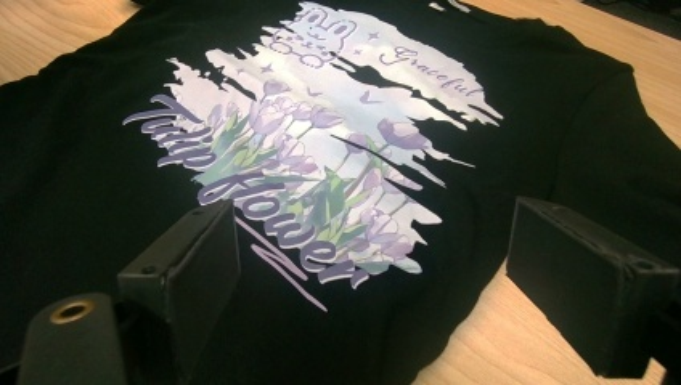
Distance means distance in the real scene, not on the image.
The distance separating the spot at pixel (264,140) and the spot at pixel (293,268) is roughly 9.3 cm.
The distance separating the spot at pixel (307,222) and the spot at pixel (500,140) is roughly 15.3 cm.
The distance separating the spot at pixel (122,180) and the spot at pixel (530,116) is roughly 29.1 cm.
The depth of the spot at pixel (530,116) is 26.8 cm.
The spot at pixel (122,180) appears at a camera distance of 21.4 cm.
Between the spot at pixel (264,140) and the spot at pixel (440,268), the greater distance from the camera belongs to the spot at pixel (264,140).
